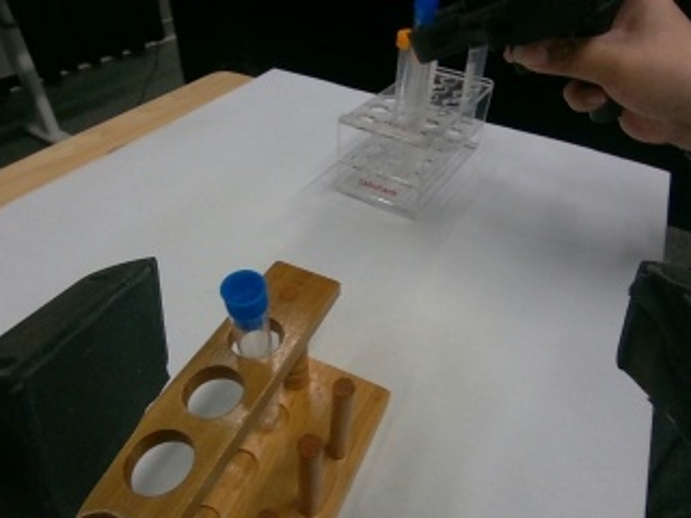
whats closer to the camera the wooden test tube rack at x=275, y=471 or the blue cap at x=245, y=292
blue cap
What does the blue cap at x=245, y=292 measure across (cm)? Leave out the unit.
1.6
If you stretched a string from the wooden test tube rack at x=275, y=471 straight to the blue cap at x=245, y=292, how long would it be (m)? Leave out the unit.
0.106
